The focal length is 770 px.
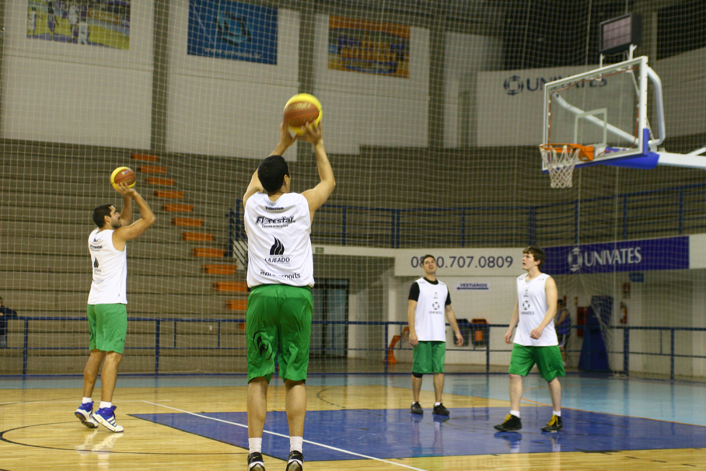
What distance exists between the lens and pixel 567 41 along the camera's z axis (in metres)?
21.9

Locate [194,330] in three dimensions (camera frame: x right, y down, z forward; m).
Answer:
(-3.37, 2.02, 16.30)

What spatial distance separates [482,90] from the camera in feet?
70.1

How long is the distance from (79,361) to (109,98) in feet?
21.6

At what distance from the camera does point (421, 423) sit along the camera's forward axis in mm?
8078

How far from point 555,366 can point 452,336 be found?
442 inches

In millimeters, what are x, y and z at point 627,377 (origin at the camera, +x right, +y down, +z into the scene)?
(5687, 2934, 15875)

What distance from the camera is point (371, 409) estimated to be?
9.42 metres

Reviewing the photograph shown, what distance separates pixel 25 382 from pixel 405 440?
815 centimetres

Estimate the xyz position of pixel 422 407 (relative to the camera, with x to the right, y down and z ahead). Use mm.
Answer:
(891, 2186, 9750)

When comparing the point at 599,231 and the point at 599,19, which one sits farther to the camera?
the point at 599,19

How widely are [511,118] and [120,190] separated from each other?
51.6 feet

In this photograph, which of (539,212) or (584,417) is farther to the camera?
(539,212)

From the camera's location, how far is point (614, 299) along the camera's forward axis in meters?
16.9

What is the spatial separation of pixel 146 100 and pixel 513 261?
975 cm

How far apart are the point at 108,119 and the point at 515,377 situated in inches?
538

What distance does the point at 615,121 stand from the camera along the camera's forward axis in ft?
41.2

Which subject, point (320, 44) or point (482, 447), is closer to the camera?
point (482, 447)

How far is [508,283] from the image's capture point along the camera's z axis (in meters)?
18.6

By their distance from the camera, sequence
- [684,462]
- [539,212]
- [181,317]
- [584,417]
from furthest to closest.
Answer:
[539,212] > [181,317] > [584,417] > [684,462]

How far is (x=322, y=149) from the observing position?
4.66 metres

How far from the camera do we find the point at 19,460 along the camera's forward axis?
5.48 meters

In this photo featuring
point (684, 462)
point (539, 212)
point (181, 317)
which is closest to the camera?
point (684, 462)
